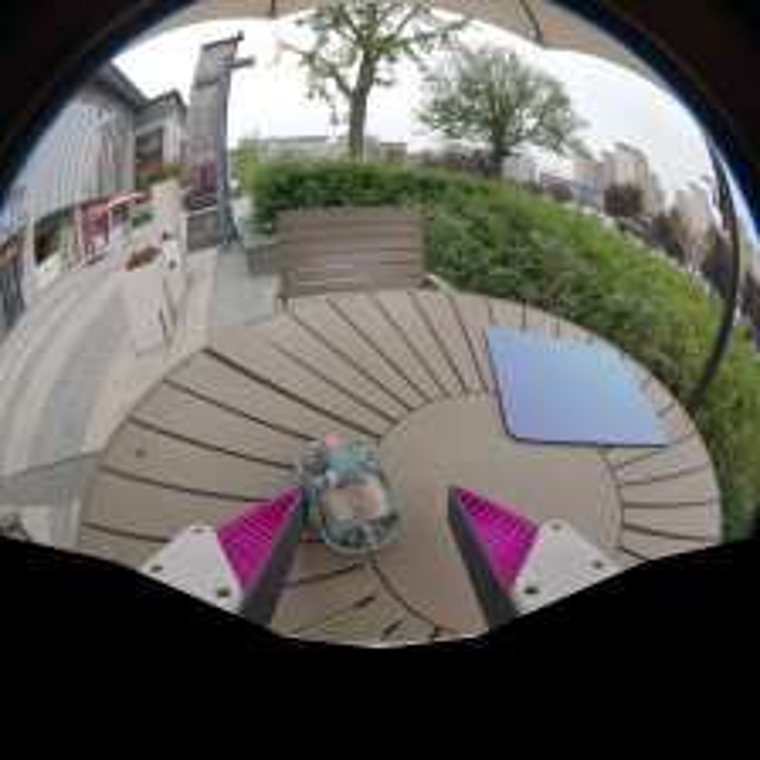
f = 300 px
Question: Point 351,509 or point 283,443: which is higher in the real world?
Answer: point 351,509

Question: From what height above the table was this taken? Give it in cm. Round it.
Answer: 20

